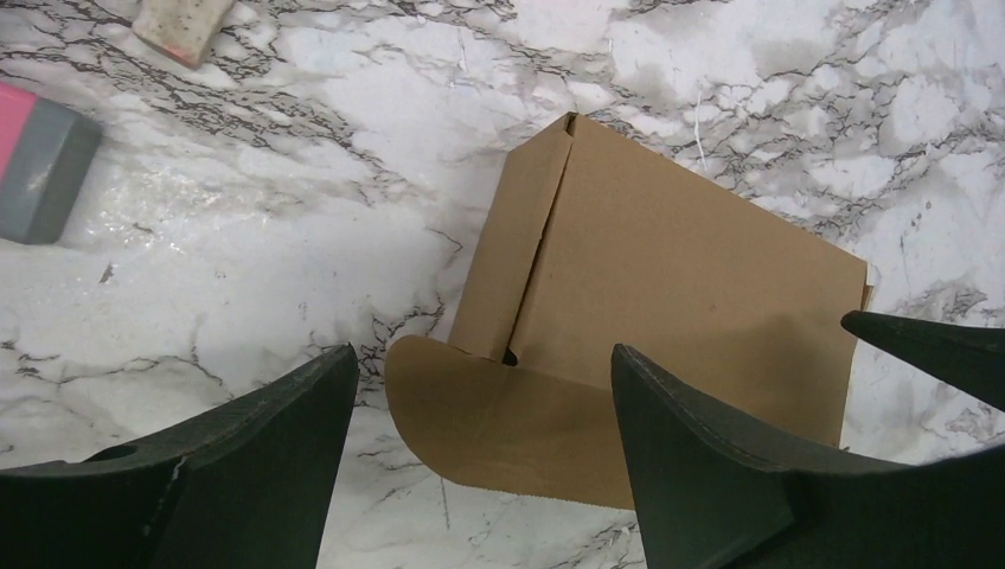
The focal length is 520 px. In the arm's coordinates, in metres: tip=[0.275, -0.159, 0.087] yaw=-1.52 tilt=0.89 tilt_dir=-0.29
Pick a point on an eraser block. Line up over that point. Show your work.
Eraser block: at (50, 136)
Where the gripper would land: (457, 343)
Error right in the image ≈ -0.116 m
Error up in the image ≈ 0.065 m
Image right, in the arm's axes = (cos(yaw), sin(yaw)) = (cos(-1.52), sin(-1.52)) = (0.051, -0.999)
Image up, in the arm's axes = (-sin(yaw), cos(yaw)) = (0.999, 0.051)
Move = error right · image right + error up · image up = -0.116 · (0.051, -0.999) + 0.065 · (0.999, 0.051) = (0.059, 0.119) m
New position = tip + move = (0.275, -0.159) + (0.059, 0.119) = (0.334, -0.040) m
Length of the move = √(0.059² + 0.119²) = 0.133 m
Already lined up (within 0.02 m)? 0.133 ≥ 0.02, so no
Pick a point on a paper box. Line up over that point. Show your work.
Paper box: at (633, 257)
Where the gripper would land: (457, 343)
Error right in the image ≈ 0.065 m
Error up in the image ≈ 0.029 m
Image right, in the arm's axes = (cos(yaw), sin(yaw)) = (cos(-1.52), sin(-1.52)) = (0.051, -0.999)
Image up, in the arm's axes = (-sin(yaw), cos(yaw)) = (0.999, 0.051)
Move = error right · image right + error up · image up = 0.065 · (0.051, -0.999) + 0.029 · (0.999, 0.051) = (0.032, -0.063) m
New position = tip + move = (0.275, -0.159) + (0.032, -0.063) = (0.307, -0.222) m
Length of the move = √(0.032² + (-0.063)²) = 0.071 m
Already lined up (within 0.02 m)? 0.071 ≥ 0.02, so no
